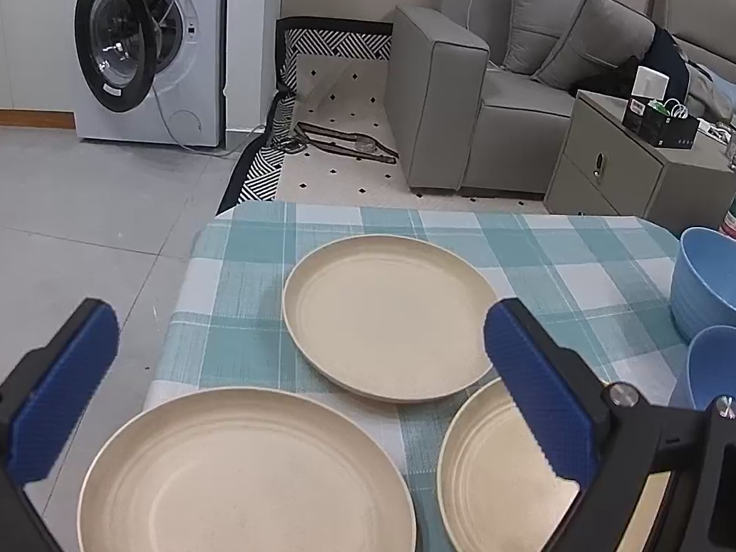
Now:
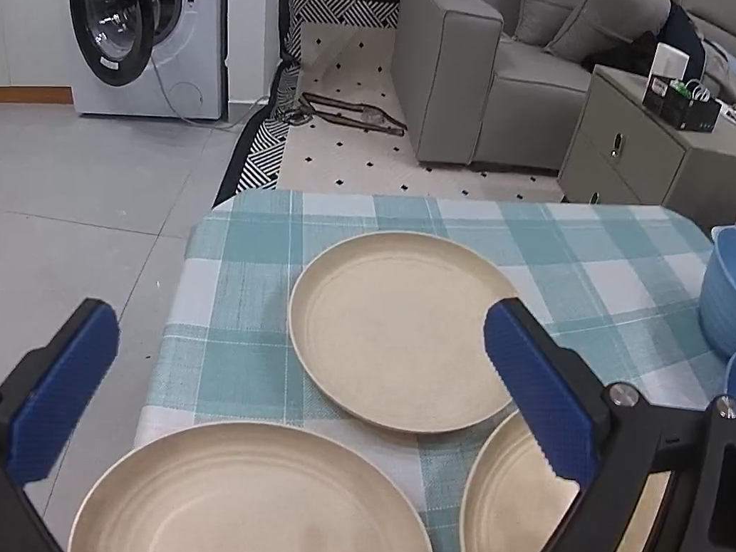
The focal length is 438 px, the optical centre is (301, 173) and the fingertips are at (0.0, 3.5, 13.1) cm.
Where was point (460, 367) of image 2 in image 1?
[439, 346]
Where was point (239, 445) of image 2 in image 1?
[237, 410]
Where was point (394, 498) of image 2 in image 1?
[377, 455]
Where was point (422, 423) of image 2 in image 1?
[404, 392]
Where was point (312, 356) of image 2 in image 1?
[304, 337]
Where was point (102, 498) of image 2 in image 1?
[104, 470]
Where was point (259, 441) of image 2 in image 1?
[256, 405]
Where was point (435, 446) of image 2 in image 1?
[415, 416]
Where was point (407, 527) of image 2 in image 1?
[391, 486]
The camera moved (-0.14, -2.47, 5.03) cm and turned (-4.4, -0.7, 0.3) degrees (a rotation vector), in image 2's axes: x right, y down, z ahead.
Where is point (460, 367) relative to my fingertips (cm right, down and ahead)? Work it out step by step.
Match in image 1: (439, 346)
Lens distortion: too large to triangulate
Depth by eye ≈ 29.4 cm
Right of the camera ≈ 12.1 cm
Down from the camera ≈ 14.7 cm
Offset = (right, down, depth) - fingertips = (12.1, 14.7, 29.4) - (0.0, 3.5, 13.1) = (12.1, 11.2, 16.3) cm
Between the fingers? no
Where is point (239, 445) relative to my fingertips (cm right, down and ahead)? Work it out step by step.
Match in image 1: (237, 410)
Lens distortion: too large to triangulate
Depth by eye ≈ 22.9 cm
Right of the camera ≈ -3.8 cm
Down from the camera ≈ 16.7 cm
Offset = (right, down, depth) - fingertips = (-3.8, 16.7, 22.9) - (0.0, 3.5, 13.1) = (-3.8, 13.2, 9.8) cm
Between the fingers? no
